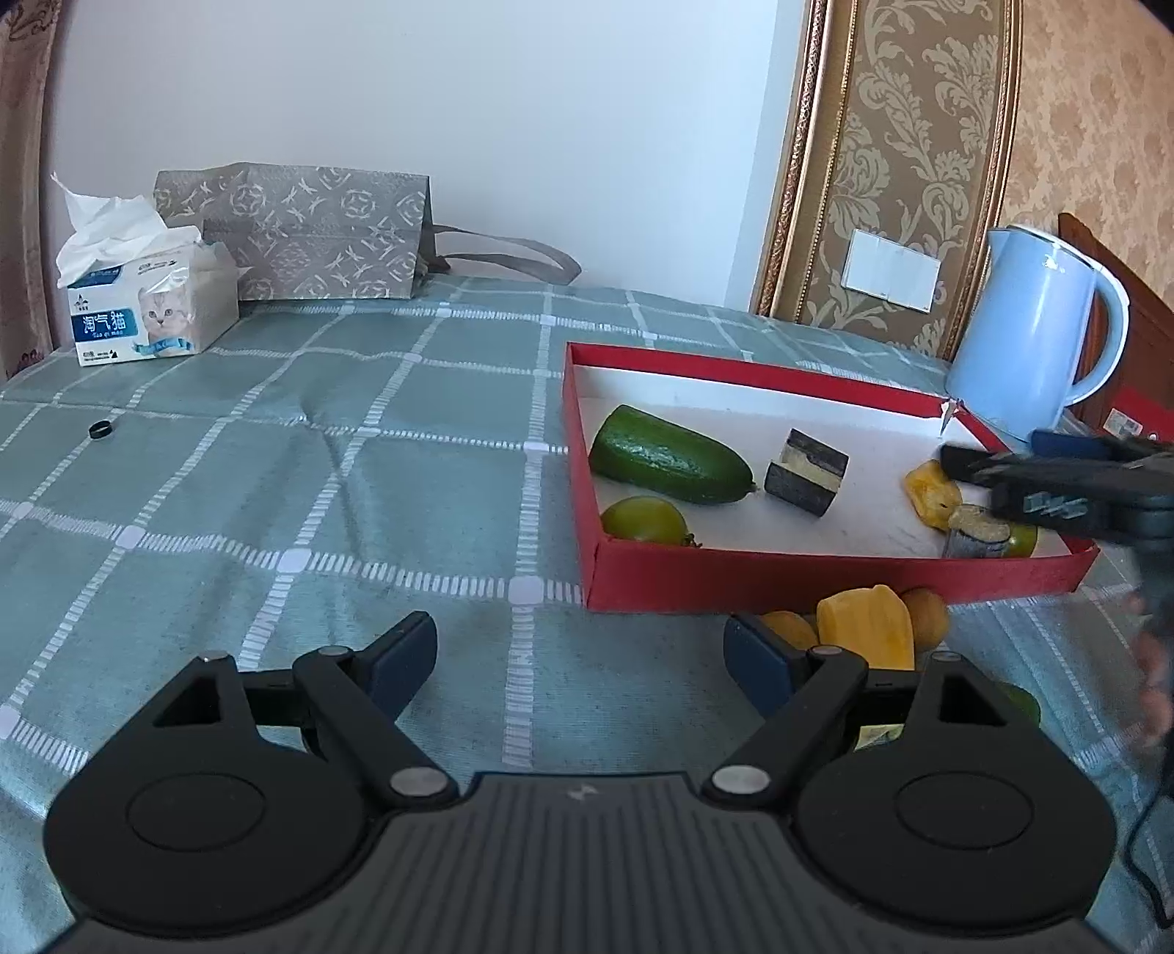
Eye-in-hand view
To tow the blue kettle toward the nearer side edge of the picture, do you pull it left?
No
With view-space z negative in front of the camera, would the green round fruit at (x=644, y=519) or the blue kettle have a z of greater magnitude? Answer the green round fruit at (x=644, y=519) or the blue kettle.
The blue kettle
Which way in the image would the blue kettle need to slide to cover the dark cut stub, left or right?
Left
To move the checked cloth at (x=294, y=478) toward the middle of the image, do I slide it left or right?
Right
